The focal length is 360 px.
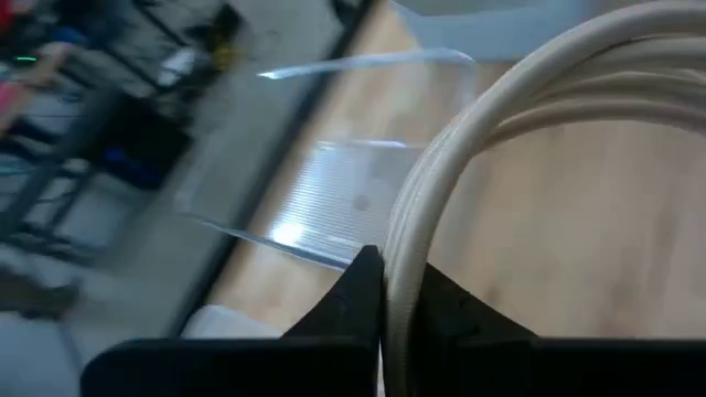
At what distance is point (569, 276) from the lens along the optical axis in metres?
0.236

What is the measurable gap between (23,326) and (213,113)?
80.31 inches

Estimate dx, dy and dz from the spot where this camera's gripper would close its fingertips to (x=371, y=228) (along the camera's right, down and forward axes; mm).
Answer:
(4, 6, 225)

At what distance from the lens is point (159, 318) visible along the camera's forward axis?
1.806 metres

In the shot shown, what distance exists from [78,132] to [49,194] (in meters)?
0.752

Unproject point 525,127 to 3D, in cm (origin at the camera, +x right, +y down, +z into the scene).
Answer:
(5.1, -2.3, 10.8)

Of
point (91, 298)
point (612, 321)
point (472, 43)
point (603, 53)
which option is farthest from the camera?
point (91, 298)

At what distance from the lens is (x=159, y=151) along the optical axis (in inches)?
90.94

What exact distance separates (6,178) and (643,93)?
319.0 cm

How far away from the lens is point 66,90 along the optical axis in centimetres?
232.4

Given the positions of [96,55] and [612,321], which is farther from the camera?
[96,55]

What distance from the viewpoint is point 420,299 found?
0.248ft

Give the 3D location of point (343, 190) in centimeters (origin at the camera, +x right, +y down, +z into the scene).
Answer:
(-1.3, -1.2, 37.4)

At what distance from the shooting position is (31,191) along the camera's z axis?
2203 millimetres

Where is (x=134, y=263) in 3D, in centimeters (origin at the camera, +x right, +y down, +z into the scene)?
(-136.0, 37.3, 217.0)

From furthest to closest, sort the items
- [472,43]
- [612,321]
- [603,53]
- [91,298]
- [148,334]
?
[91,298] → [148,334] → [472,43] → [612,321] → [603,53]

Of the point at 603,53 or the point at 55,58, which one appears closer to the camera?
the point at 603,53

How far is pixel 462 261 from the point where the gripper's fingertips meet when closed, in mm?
186

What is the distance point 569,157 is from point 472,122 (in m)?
0.230

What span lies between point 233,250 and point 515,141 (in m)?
0.326

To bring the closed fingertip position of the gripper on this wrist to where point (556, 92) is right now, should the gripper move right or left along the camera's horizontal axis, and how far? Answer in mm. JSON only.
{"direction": "right", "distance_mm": 45}

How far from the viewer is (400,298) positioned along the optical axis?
79mm

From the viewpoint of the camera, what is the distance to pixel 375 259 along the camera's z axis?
0.096 meters

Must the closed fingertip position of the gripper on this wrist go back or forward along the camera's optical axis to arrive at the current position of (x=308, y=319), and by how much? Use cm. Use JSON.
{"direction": "back", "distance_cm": 4.4}

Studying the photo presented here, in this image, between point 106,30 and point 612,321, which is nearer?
point 612,321

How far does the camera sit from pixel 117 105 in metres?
2.061

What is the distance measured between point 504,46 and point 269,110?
6.425ft
